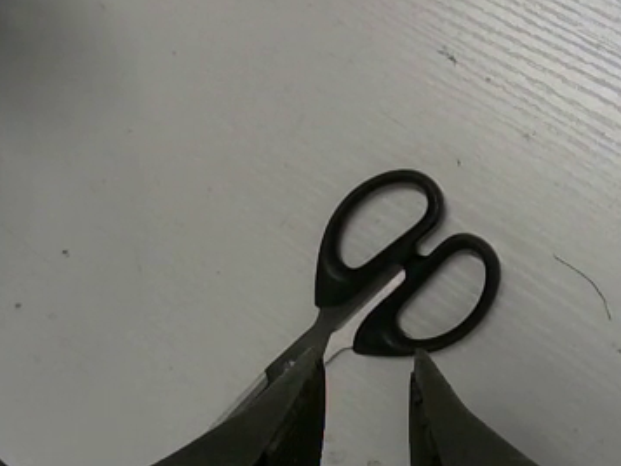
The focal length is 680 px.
(1) how far away is the point at (268, 211) from the camera in this shot
Answer in cm.
Solution: 26.5 centimetres.
(2) What's the z-distance of the point at (494, 366) from the camera? Answer in cm.
Solution: 23.1 centimetres.
(3) Compare the depth of the point at (23, 331) and the point at (378, 178). Which is farther?
Solution: The point at (23, 331).
(4) What's the 3D distance the point at (268, 211) to the point at (352, 419)? Answer in cm.
Solution: 8.5 centimetres.
(5) how far away is the point at (308, 287) from the camera in this shot
Answer in cm.
Solution: 25.9 centimetres.
(6) Say the depth of the point at (352, 419). Answer in cm.
Solution: 25.3 centimetres.
(7) Does the gap between the lens and the point at (373, 428) exceed 20 centimetres? Answer yes or no.
Solution: Yes.
